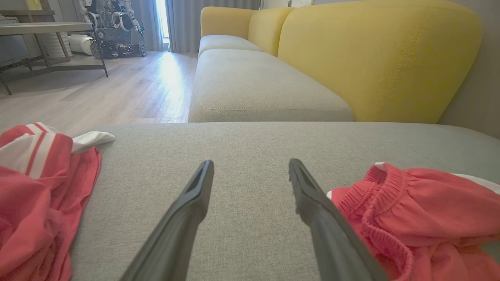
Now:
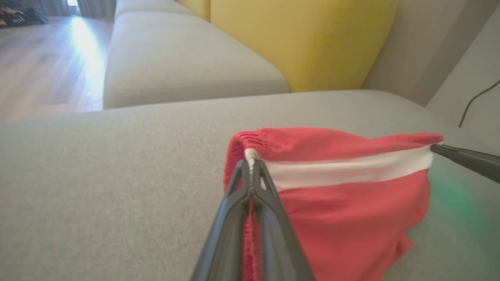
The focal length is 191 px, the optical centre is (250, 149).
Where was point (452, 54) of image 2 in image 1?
out of view
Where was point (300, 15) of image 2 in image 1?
[371, 49]
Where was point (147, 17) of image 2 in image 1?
[226, 53]
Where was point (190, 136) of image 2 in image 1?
[266, 148]
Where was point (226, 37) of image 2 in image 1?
[293, 69]
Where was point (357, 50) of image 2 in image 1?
[434, 84]
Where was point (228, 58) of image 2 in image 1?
[295, 87]
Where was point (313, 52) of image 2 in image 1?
[383, 84]
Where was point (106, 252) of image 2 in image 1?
[203, 226]
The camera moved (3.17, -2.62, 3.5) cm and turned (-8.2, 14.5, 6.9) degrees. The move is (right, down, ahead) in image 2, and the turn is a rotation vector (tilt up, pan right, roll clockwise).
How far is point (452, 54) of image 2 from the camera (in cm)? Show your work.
Same point in image 1: out of view, so can't triangulate
Depth ~ 61.2 cm
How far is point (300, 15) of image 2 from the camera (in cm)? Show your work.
Same point in image 1: (371, 49)
Lens distortion: small
Corrected for the turn = (371, 49) rotated by (8.2, -14.5, -6.9) degrees = (305, 14)
Parallax in x = 305 - 300 = 5 px, too small to triangulate
Depth ~ 62.0 cm
